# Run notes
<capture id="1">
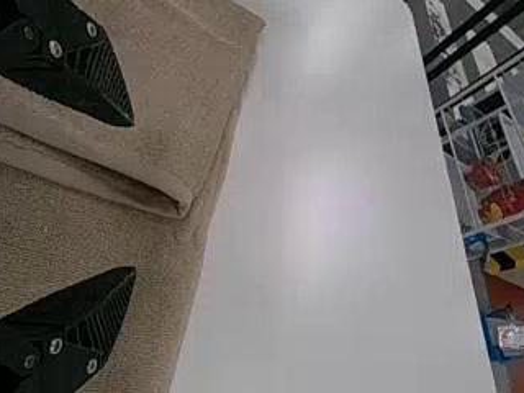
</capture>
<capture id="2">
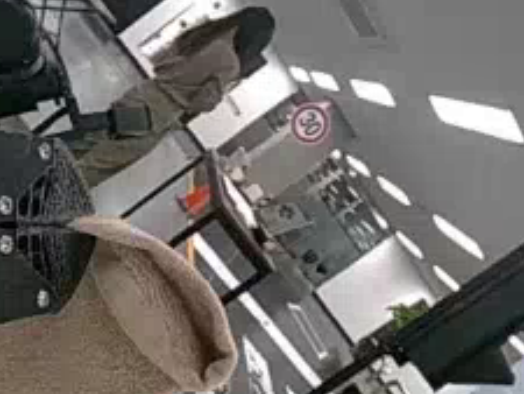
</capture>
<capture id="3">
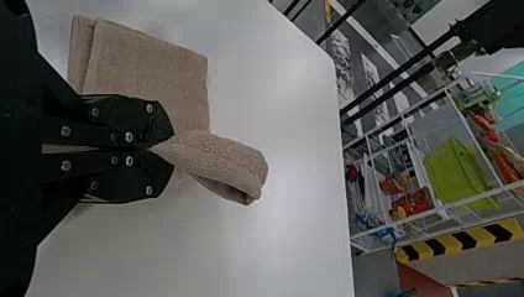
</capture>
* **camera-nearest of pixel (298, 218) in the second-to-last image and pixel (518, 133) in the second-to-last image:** pixel (298, 218) in the second-to-last image
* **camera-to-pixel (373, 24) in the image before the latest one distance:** 495 cm
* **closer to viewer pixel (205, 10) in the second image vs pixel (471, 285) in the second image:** pixel (471, 285) in the second image
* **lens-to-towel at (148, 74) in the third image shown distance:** 37 cm
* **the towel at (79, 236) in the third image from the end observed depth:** 23 cm
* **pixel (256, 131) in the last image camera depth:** 48 cm
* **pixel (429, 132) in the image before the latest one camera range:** 541 cm
